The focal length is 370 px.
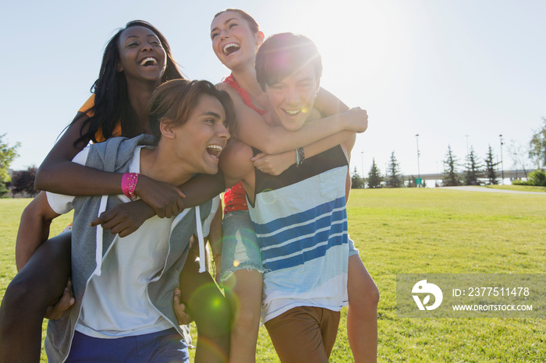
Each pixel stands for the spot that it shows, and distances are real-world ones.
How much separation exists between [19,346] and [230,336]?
3.58ft

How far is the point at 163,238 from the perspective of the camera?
243cm

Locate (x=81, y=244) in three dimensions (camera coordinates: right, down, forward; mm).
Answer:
(-1163, 386, 2254)

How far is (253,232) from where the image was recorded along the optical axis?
8.33 feet

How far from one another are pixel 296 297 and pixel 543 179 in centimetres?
5980

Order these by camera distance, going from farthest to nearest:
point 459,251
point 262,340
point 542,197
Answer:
point 542,197
point 459,251
point 262,340

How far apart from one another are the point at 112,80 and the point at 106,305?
1816mm

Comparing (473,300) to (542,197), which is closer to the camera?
(473,300)

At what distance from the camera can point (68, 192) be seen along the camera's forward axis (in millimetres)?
2186

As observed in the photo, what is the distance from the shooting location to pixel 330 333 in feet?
7.88

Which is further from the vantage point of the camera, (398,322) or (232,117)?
(398,322)

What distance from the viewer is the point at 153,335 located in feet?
7.75

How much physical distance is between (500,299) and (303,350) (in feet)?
18.0

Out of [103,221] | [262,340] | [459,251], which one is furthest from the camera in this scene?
[459,251]

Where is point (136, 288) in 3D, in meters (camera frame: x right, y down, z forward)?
(-0.88, 0.69, 2.39)

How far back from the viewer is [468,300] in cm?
614

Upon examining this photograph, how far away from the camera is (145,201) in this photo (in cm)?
216

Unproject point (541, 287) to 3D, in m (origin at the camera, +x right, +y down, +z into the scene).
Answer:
(4.92, 1.93, 6.79)

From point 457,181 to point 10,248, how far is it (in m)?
83.5

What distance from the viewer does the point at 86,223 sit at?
228cm

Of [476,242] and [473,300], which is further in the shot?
[476,242]

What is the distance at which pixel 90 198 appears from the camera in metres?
2.29

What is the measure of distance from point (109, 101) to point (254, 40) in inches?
54.2
